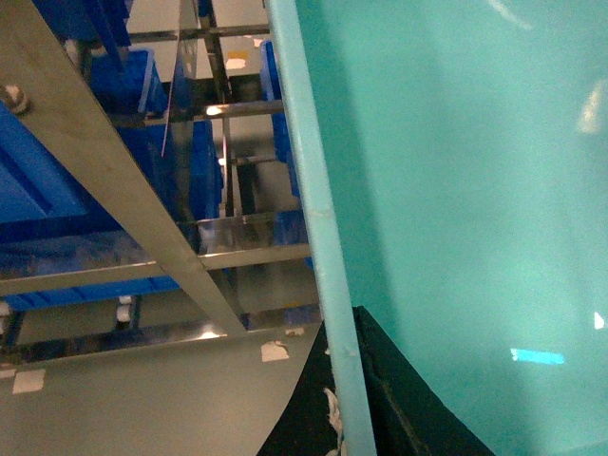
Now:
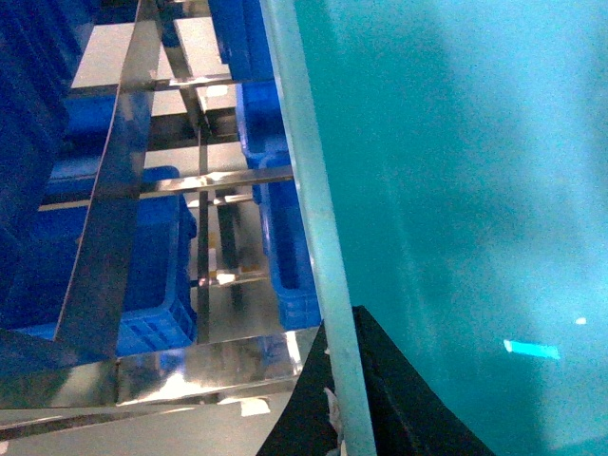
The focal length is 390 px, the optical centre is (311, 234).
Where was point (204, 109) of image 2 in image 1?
[228, 75]
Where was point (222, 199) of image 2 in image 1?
[244, 159]
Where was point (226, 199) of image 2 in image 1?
[247, 159]
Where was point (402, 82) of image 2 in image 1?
out of view
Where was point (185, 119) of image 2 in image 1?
[209, 85]
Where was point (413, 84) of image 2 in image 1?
out of view
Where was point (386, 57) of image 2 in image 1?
out of view
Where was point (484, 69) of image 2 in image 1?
out of view
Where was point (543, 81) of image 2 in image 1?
out of view
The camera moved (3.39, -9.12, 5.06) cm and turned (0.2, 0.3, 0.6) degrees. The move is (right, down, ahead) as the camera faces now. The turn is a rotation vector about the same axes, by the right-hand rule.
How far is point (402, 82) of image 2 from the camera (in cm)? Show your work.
Same point in image 1: out of view, so can't triangulate
Estimated depth ≈ 16.5 cm
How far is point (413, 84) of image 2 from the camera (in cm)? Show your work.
Same point in image 1: out of view, so can't triangulate
Estimated depth ≈ 16.5 cm
